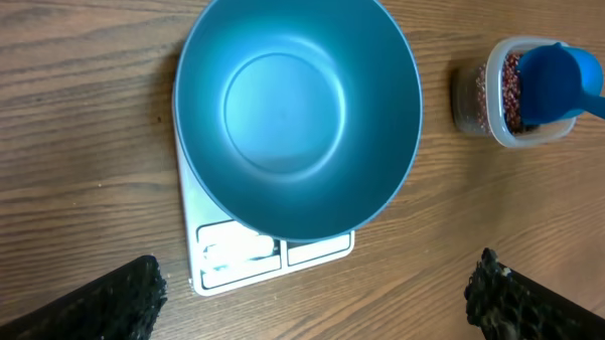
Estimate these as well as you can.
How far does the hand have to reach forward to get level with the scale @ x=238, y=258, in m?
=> 0.135 metres
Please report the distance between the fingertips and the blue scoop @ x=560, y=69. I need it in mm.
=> 376 millimetres
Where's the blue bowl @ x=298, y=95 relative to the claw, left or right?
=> left
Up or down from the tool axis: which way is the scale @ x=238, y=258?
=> down
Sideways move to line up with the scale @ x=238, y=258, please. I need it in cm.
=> 7.0 centimetres to the left
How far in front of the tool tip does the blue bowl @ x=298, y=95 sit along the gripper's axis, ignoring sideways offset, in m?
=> 0.190 metres
